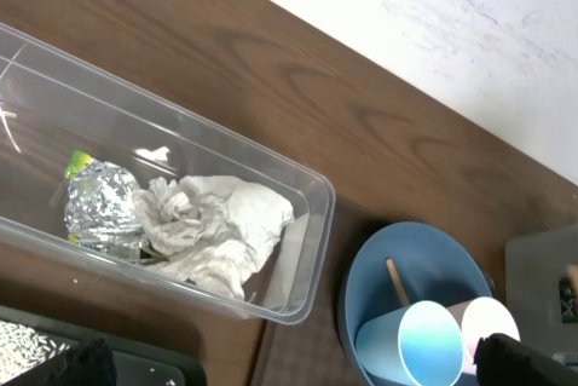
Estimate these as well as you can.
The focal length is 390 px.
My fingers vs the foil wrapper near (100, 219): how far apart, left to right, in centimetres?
Left by 15.8 cm.
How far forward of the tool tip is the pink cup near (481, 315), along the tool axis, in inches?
About 9.2 in.
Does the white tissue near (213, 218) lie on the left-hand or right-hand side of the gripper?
Left.
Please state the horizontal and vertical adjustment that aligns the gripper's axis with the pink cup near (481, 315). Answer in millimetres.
Right by 186 mm; down by 184 mm.
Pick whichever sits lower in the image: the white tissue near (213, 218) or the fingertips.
The fingertips.
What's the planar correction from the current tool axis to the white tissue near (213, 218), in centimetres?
Left by 7.2 cm; down by 8.4 cm.
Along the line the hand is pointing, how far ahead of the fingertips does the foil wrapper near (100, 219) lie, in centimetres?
About 21.8 cm.
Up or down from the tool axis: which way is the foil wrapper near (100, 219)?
Down.
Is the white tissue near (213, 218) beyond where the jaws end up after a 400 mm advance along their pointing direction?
No.
